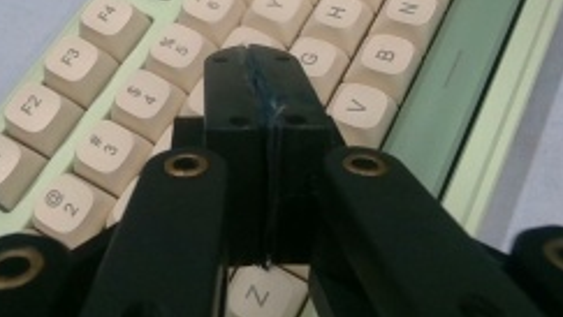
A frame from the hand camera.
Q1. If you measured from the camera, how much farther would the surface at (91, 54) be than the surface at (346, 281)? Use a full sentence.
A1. Along the optical axis, the surface at (91, 54) is offset behind the surface at (346, 281) by 0.069 metres.

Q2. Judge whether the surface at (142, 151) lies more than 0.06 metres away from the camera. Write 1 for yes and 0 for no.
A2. 1

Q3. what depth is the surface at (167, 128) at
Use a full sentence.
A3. Seen from the camera, the surface at (167, 128) lies at a depth of 0.139 metres.

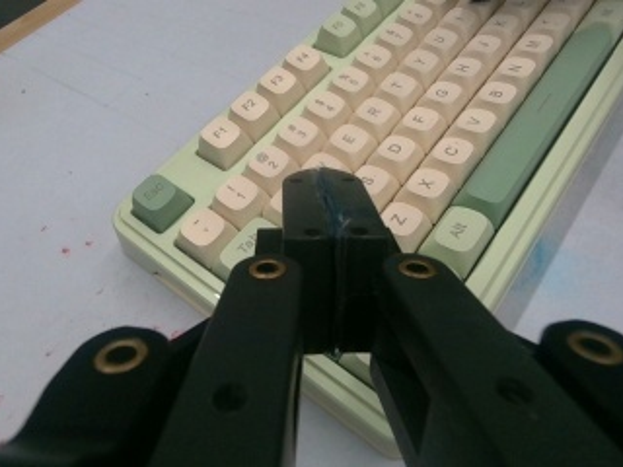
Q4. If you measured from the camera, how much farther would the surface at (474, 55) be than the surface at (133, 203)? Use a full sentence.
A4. Along the optical axis, the surface at (474, 55) is offset behind the surface at (133, 203) by 0.030 metres.

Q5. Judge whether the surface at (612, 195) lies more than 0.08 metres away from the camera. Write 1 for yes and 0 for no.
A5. 1

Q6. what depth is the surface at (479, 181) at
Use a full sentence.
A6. Seen from the camera, the surface at (479, 181) lies at a depth of 0.155 metres.

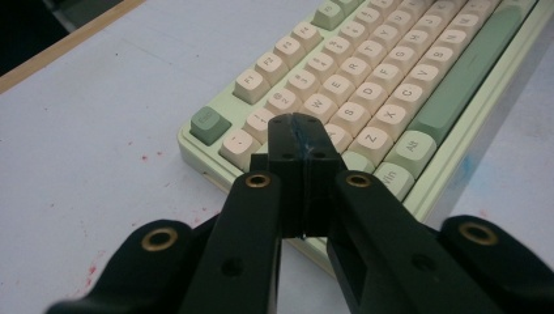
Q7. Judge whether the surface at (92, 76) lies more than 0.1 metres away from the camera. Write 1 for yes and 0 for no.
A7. 1

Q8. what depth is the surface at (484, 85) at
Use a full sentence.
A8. Seen from the camera, the surface at (484, 85) lies at a depth of 0.159 metres.

